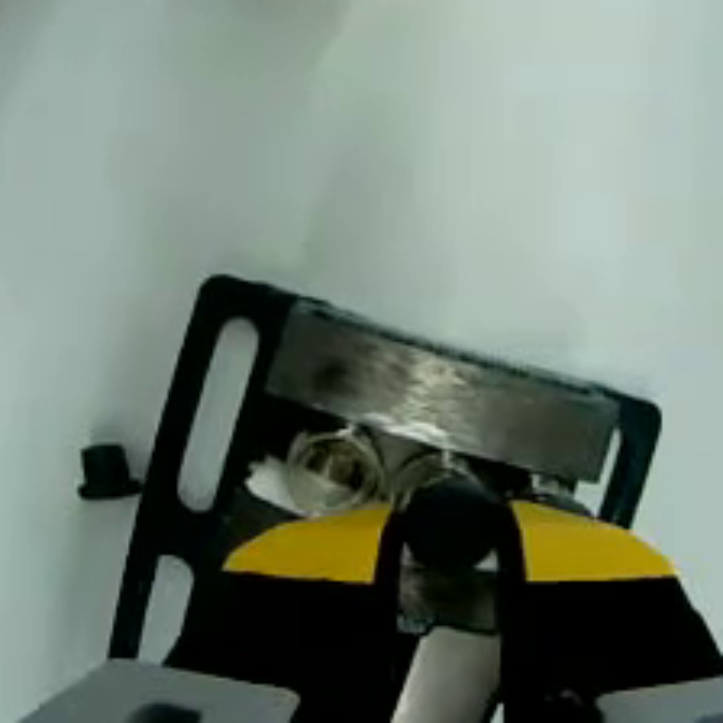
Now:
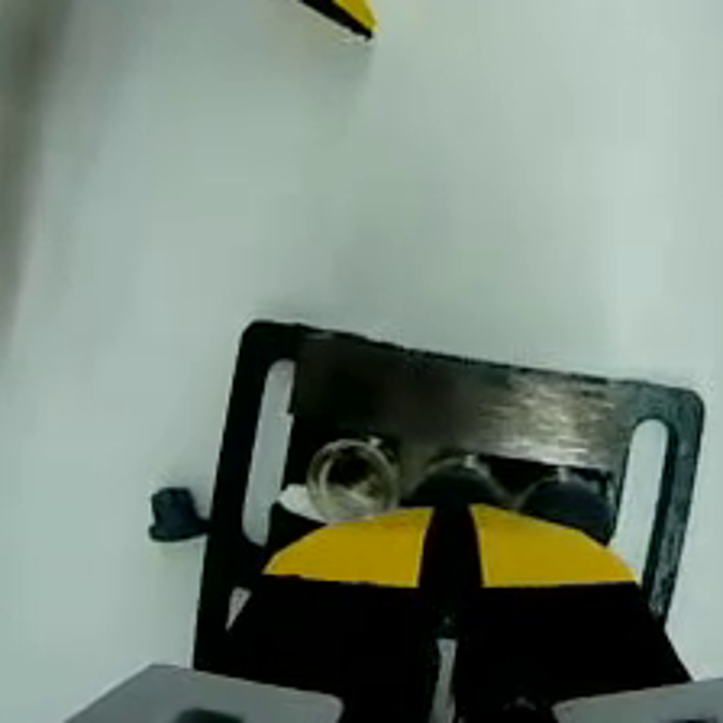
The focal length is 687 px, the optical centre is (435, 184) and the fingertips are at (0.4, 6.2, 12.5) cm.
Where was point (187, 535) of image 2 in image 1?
[116, 494]
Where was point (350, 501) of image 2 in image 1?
[317, 488]
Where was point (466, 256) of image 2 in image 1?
[437, 232]
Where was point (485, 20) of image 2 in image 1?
out of view
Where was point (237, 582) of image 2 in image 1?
[166, 549]
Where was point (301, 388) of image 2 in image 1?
[265, 356]
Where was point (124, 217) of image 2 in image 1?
[62, 141]
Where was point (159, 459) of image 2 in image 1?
[90, 412]
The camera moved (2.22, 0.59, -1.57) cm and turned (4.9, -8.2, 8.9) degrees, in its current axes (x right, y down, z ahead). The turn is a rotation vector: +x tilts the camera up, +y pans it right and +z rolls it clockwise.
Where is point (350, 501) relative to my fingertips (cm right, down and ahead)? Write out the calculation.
Match in image 1: (317, 488)
Lens distortion: large, but it mostly cancels out here
With the camera's turn undone = (317, 488) rotated by (-4.9, 8.2, -8.9) degrees = (468, 565)
Parallax in x = 468 − 350 = 118 px
Pixels from centre = 468 − 435 = 33 px
Depth = (focal length × move right − pixels from centre × move ahead) / parallax = (687 × 2.22 − 33 × (-1.57)) / 118 = (1525.14 − (-51.81)) / 118 = 1576.95 / 118 = 13.4 cm
Right of the camera ≈ -1.8 cm
Down from the camera ≈ 6.7 cm
From the fingertips = (right, down, depth) − fingertips = (-1.8, 6.7, 13.4) − (0.4, 6.2, 12.5) = (-2.2, 0.5, 0.9) cm
Between the fingers? maybe
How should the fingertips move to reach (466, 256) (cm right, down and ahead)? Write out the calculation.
Match in image 1: (437, 232)
Lens distortion: small
With the camera's turn undone = (437, 232) rotated by (-4.9, 8.2, -8.9) degrees = (548, 284)
Parallax in x = 548 − 466 = 82 px
Pixels from centre = 548 − 435 = 113 px
Depth = (focal length × move right − pixels from centre × move ahead) / parallax = (687 × 2.22 − 113 × (-1.57)) / 82 = (1525.14 − (-177.41)) / 82 = 1702.55 / 82 = 20.8 cm
Right of the camera = (x − centre x) × depth / focal length = (466 − 435) × 20.8 / 687 = 0.9 cm
Down from the camera = (y − centre y) × depth / focal length = (256 − 184) × 20.8 / 687 = 2.2 cm
From the fingertips = (right, down, depth) − fingertips = (0.9, 2.2, 20.8) − (0.4, 6.2, 12.5) = (0.5, -4.0, 8.3) cm
Between the fingers? no
